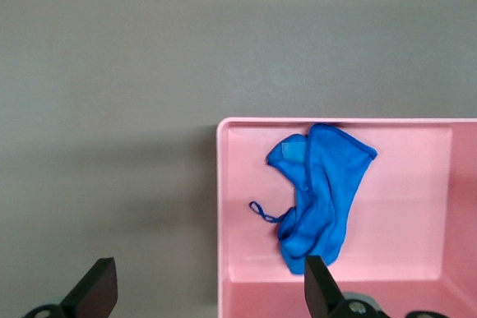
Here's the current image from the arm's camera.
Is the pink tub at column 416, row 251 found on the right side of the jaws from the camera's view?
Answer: yes
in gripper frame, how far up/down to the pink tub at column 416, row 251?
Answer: down: 4.7 inches
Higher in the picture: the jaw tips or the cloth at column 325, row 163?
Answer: the cloth at column 325, row 163
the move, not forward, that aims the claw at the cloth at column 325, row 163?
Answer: right: 5.1 inches / up: 0.5 inches
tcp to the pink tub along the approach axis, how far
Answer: about 10.2 inches
